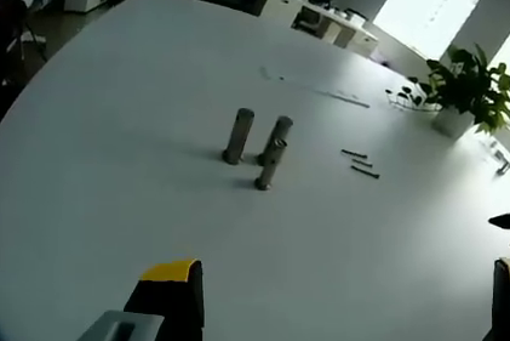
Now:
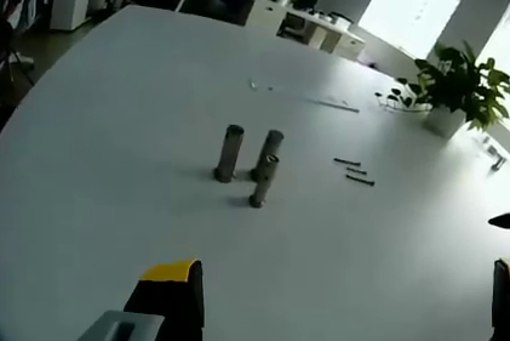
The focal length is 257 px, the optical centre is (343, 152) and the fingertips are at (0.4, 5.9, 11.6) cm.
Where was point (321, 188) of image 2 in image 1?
[327, 178]
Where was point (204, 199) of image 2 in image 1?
[210, 181]
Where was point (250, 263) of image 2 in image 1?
[251, 245]
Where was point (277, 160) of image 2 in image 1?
[285, 145]
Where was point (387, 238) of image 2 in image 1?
[389, 231]
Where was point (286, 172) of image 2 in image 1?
[293, 160]
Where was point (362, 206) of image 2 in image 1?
[367, 199]
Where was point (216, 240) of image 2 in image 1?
[219, 223]
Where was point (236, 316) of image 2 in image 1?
[235, 298]
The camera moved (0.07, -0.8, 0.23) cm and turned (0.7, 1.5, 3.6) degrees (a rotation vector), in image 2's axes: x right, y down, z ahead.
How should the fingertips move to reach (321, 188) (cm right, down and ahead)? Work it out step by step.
In image 1: (327, 178)
Lens distortion: small
Without the rotation = (327, 178) rotated by (-0.7, -1.5, -3.6) degrees = (322, 182)
Parallax in y = 182 − 188 = -6 px, too small to triangulate
Estimated depth ≈ 34.7 cm
Right of the camera = (x − centre x) × depth ÷ focal length = (321 − 343) × 34.7 ÷ 257 = -3.0 cm
Down from the camera = (y − centre y) × depth ÷ focal length = (188 − 152) × 34.7 ÷ 257 = 4.9 cm
From the fingertips = (right, down, depth) − fingertips = (-3.0, 4.9, 34.7) − (0.4, 5.9, 11.6) = (-3.4, -1.0, 23.1) cm
Between the fingers? no
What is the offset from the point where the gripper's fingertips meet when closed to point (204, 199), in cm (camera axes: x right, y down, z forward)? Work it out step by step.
In image 1: (210, 181)
Lens distortion: too large to triangulate
Estimated depth ≈ 23.5 cm
Right of the camera ≈ -14.5 cm
Down from the camera ≈ 4.9 cm
From the fingertips = (right, down, depth) − fingertips = (-14.5, 4.9, 23.5) − (0.4, 5.9, 11.6) = (-14.9, -1.0, 11.9) cm
Between the fingers? no
